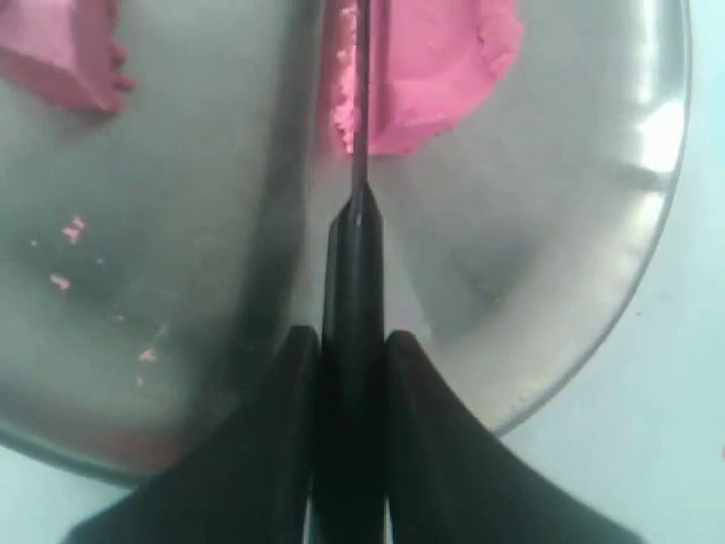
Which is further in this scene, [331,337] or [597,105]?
[597,105]

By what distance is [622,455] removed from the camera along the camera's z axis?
0.589 ft

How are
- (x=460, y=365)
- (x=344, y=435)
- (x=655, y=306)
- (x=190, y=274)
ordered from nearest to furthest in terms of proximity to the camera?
(x=344, y=435)
(x=190, y=274)
(x=460, y=365)
(x=655, y=306)

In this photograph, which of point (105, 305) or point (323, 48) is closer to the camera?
point (105, 305)

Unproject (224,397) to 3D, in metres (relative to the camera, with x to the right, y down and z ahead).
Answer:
(-0.031, 0.034, 0.129)

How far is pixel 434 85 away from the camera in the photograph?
0.130 metres

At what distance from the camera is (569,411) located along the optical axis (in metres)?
0.174

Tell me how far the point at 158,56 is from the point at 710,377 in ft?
0.676

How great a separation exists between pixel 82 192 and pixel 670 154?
186 mm

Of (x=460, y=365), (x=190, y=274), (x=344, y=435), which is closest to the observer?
(x=344, y=435)

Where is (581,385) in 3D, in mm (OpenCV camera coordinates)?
(70, 44, 177)

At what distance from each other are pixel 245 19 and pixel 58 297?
0.262ft

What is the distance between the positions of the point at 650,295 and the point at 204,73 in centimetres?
16.1

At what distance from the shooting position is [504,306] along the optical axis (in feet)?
0.546

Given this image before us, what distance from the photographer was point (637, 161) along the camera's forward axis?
0.193 meters

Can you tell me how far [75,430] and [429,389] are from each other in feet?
0.241

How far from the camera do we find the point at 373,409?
0.358 feet

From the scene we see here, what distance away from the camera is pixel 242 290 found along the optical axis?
13.4cm

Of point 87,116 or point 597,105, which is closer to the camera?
point 87,116

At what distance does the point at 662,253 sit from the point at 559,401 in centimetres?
6.9

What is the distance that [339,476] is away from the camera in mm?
105

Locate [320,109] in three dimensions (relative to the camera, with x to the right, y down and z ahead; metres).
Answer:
(-0.011, -0.037, 0.149)

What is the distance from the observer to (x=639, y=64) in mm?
196
